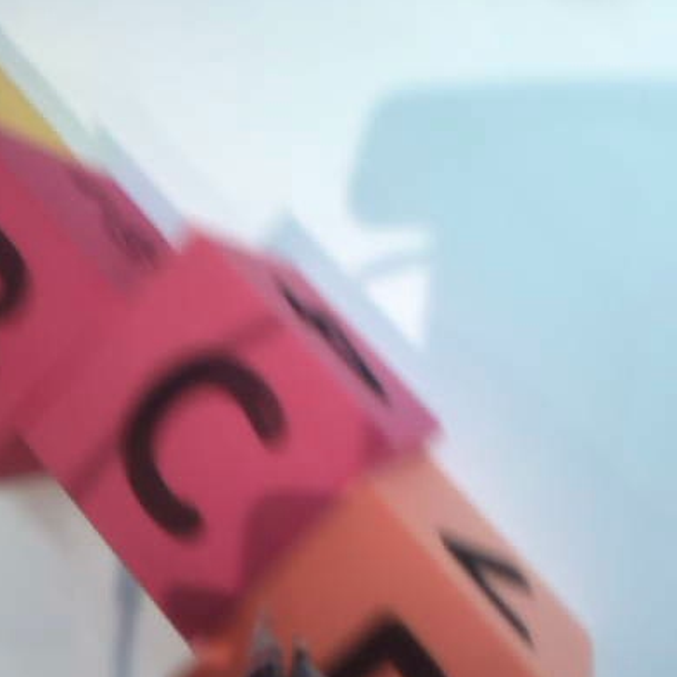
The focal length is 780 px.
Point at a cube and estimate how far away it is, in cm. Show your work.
Location: (211, 427)
Edge pixels: (121, 319), (308, 525)
Size in the image = sqrt((308 - 121)**2 + (525 - 319)**2) = 278 px
Real size ~ 5.0 cm
Depth = focal length * real size / size in the image = 780 * 5.0 / 278 = 14.0 cm
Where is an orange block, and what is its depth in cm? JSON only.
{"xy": [460, 660], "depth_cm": 12.4}
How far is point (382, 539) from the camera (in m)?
0.13
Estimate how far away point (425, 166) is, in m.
0.18
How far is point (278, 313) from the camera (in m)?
0.13
